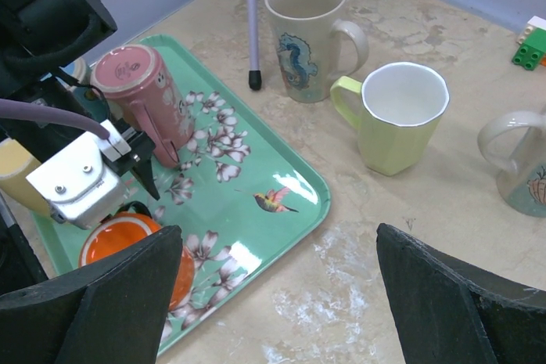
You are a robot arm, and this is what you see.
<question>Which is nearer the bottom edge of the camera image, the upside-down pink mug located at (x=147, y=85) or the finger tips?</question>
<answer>The finger tips</answer>
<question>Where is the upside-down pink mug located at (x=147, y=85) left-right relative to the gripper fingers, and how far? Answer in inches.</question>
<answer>Left 5.7 in</answer>
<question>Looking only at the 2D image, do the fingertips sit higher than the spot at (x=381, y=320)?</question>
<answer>Yes</answer>
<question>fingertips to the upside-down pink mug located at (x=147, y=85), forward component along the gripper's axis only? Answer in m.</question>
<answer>0.259 m</answer>
